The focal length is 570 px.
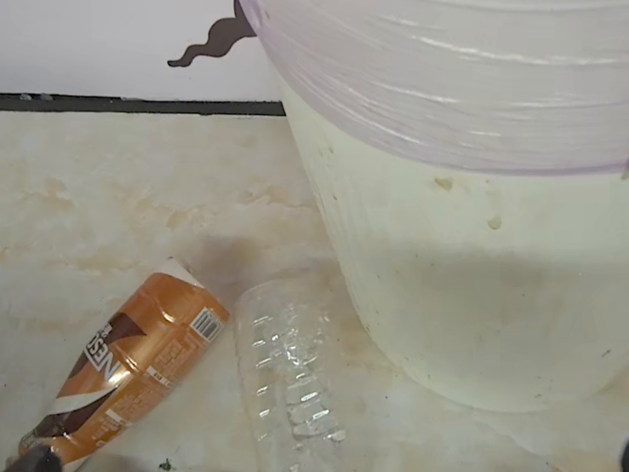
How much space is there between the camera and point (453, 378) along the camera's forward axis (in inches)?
13.31

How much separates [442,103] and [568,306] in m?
0.124

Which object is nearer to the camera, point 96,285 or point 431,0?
point 431,0

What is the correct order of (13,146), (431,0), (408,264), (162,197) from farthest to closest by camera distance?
(13,146) → (162,197) → (408,264) → (431,0)

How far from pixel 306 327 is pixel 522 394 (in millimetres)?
149

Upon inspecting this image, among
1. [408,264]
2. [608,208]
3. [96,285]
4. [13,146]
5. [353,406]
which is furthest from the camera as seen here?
[13,146]

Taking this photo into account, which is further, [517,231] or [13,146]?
[13,146]

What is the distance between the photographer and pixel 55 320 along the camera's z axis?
0.458 meters

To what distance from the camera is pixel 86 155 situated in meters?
0.558

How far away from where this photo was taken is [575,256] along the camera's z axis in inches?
8.23

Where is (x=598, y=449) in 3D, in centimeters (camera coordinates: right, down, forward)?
(16.4, 11.2, 34.2)

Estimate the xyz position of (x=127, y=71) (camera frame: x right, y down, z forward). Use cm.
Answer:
(-19.8, -16.6, 60.0)

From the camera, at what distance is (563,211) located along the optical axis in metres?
0.187

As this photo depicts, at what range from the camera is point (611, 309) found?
0.250 meters

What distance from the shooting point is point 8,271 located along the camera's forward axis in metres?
0.493

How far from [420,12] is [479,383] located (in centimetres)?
24.0

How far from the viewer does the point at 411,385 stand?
38.1cm

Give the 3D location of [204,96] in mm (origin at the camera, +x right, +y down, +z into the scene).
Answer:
(-116, -140, 597)

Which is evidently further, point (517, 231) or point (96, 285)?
point (96, 285)

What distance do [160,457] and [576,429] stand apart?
25.4 centimetres

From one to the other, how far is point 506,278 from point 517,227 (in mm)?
35

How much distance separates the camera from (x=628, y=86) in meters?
0.140

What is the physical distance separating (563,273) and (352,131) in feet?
0.320
